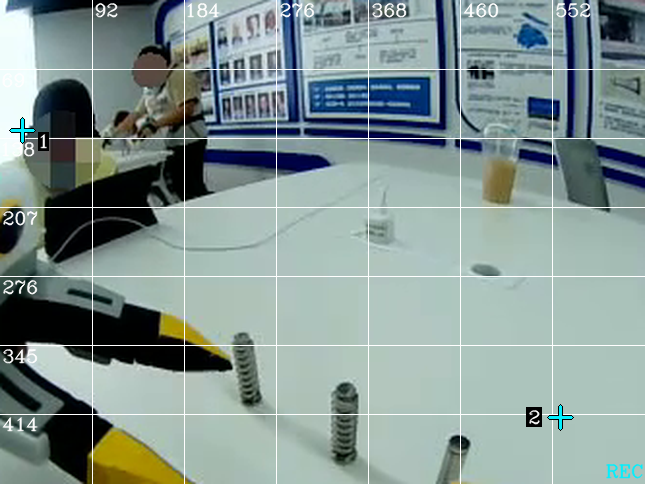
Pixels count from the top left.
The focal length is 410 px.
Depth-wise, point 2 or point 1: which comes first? Point 2 is the nearer one.
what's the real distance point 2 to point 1 About 476.3 centimetres.
